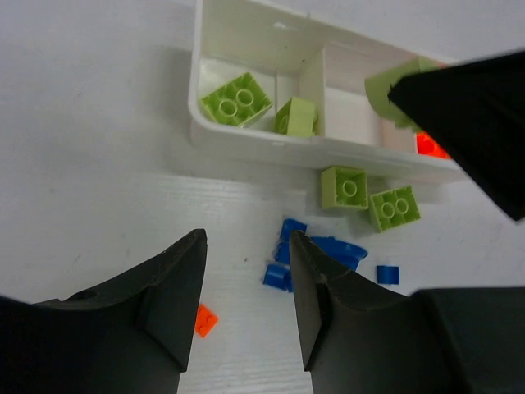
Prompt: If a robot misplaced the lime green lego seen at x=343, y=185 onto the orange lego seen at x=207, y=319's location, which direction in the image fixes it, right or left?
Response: Right.

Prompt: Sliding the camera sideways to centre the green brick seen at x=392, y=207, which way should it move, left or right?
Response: Right.

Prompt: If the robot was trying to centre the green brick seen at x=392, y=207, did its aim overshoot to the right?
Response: No.

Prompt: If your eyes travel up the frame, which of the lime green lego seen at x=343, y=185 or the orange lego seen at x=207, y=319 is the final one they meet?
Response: The lime green lego.

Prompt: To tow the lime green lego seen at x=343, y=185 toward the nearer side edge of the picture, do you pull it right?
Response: Yes.

